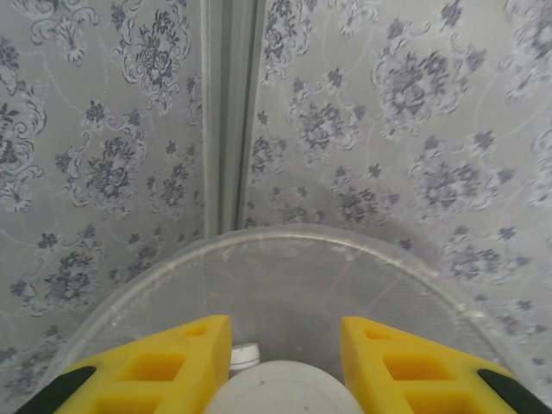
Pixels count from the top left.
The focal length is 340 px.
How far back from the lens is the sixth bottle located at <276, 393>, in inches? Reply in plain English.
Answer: I'd say 2.6 in.
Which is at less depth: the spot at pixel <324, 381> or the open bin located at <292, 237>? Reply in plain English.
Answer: The spot at pixel <324, 381> is the nearer one.
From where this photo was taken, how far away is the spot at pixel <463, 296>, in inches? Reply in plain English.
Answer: The spot at pixel <463, 296> sits about 8.6 in away.
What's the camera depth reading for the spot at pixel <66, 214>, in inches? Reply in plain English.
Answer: 8.5 in from the camera.
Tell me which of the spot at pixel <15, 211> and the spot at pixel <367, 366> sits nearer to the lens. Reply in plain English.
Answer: The spot at pixel <367, 366>.
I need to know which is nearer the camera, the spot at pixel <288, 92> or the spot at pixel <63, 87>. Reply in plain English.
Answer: Looks like the spot at pixel <63, 87>.
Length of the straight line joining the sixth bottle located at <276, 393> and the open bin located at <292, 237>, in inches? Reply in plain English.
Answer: The distance is about 6.7 in.
